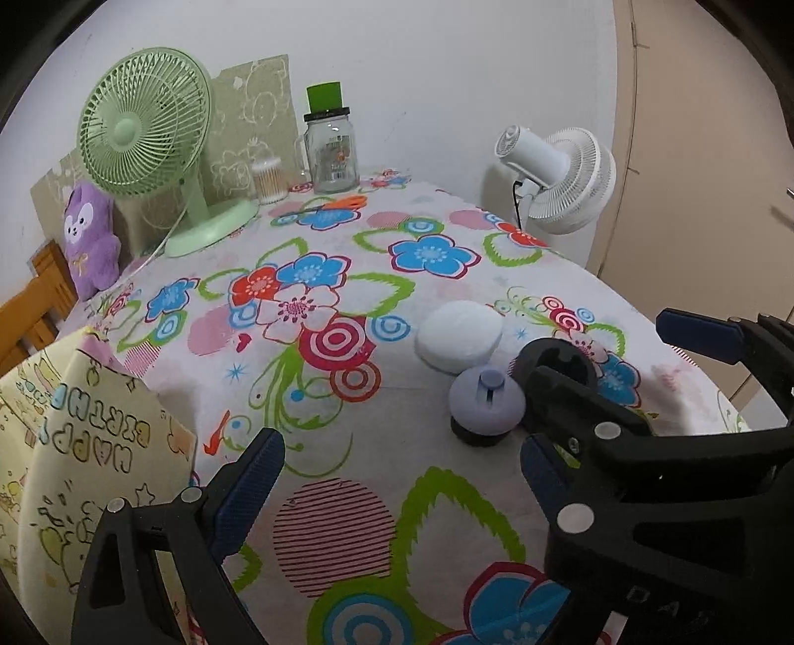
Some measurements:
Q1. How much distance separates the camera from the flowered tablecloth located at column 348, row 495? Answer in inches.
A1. Looks like 5.1 inches.

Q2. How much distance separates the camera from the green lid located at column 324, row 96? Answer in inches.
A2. Looks like 13.0 inches.

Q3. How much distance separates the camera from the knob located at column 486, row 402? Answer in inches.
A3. Looks like 5.6 inches.

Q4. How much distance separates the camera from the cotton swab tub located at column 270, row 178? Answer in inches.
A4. Looks like 16.8 inches.

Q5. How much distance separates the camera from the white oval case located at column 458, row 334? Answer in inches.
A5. Looks like 6.9 inches.

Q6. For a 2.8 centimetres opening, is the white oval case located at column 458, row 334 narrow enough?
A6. No.

